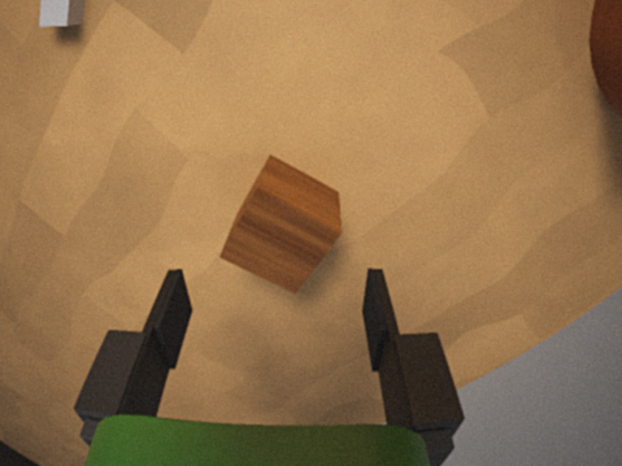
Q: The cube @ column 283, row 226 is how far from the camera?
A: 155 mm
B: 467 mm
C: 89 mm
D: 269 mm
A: A: 155 mm
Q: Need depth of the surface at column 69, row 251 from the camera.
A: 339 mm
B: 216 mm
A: B: 216 mm
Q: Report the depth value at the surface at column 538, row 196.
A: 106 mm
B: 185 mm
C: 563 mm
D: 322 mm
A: B: 185 mm
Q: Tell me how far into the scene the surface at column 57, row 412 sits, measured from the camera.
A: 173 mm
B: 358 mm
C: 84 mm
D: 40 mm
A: B: 358 mm
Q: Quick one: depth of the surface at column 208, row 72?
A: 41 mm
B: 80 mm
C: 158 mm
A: C: 158 mm
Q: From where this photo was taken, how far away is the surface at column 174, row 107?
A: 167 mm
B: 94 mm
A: A: 167 mm
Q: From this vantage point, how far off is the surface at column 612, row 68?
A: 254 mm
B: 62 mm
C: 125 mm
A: C: 125 mm
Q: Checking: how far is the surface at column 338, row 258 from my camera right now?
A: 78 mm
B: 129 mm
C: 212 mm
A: C: 212 mm
